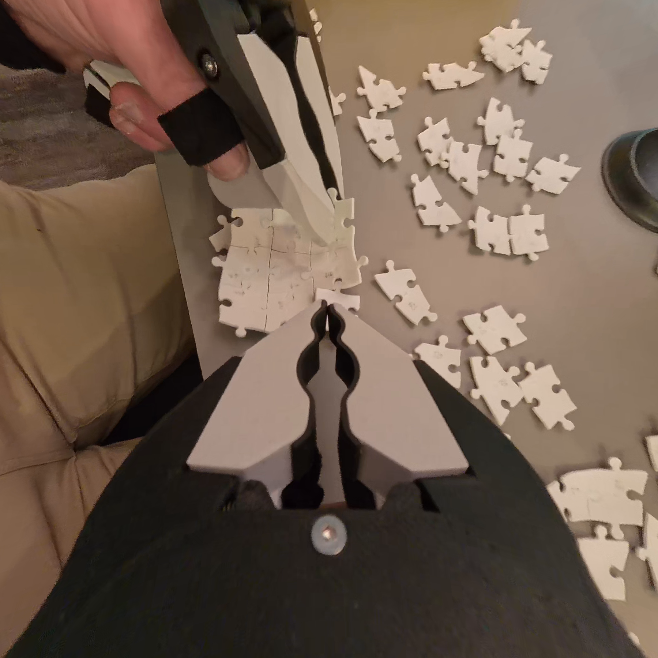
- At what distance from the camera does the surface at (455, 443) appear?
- Close to 6.9 cm.
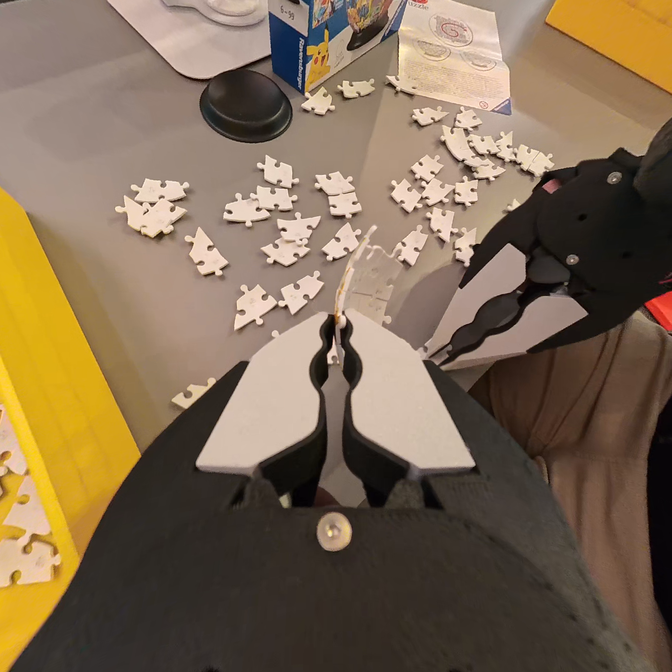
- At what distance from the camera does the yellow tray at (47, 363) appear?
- Close to 13.6 cm.
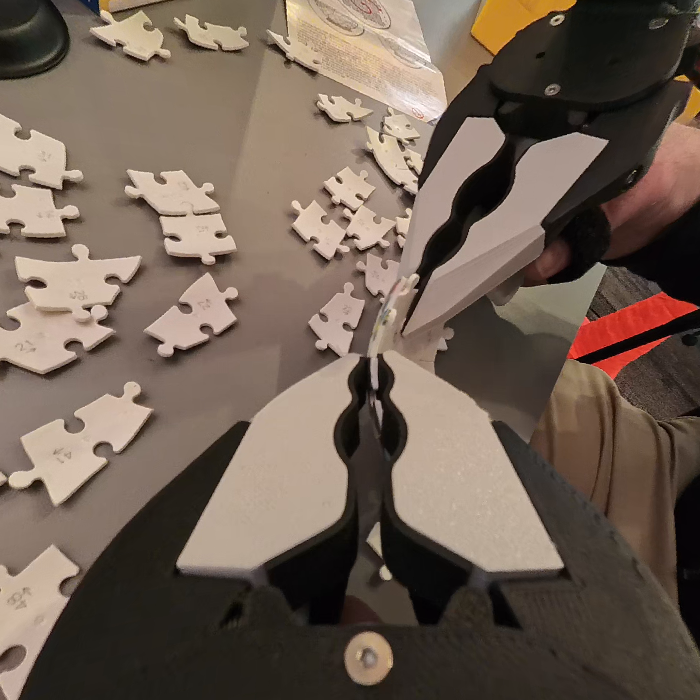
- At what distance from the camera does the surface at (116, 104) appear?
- Close to 21.5 cm.
